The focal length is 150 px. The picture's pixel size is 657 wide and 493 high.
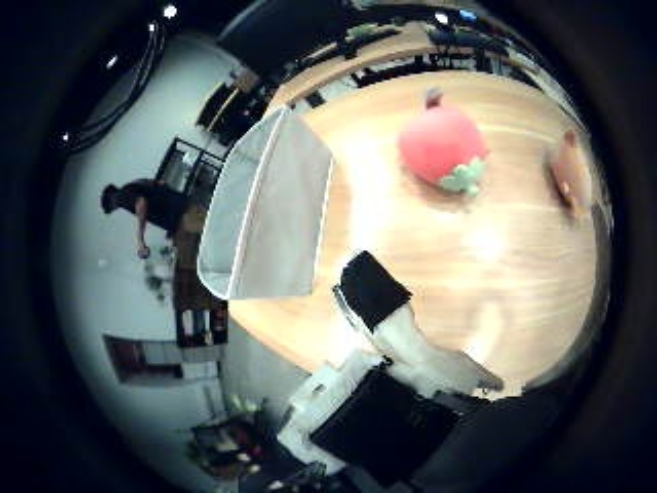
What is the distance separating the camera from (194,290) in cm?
157.7

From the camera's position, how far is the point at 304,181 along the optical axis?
0.855ft

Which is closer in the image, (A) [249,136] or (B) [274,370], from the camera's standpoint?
(A) [249,136]

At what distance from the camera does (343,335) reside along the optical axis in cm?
24.0

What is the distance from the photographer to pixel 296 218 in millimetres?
248

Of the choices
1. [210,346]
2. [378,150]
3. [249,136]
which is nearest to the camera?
[378,150]

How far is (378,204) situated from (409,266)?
11.3cm

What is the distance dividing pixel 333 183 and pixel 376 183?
0.097 meters

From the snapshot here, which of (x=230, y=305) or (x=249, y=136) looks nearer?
(x=249, y=136)

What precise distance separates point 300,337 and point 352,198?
300 mm

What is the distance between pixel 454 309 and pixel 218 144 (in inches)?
134.70

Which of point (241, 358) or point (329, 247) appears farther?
point (241, 358)

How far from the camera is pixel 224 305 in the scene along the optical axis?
1.921 meters

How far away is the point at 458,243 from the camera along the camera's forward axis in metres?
0.172

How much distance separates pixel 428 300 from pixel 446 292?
0.092 feet

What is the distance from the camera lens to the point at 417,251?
0.669 feet

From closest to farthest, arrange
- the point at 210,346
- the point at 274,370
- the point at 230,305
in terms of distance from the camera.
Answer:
the point at 230,305 < the point at 274,370 < the point at 210,346

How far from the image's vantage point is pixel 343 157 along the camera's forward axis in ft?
1.044

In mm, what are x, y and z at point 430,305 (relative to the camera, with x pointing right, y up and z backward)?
(143, -86, -179)

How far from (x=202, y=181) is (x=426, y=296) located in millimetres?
2855

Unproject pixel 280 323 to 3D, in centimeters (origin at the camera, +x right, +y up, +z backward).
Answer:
(-10.7, -18.9, -32.9)

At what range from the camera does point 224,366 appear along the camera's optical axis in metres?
1.925

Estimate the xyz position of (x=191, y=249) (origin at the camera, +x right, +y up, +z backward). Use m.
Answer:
(-1.692, -0.088, -1.567)
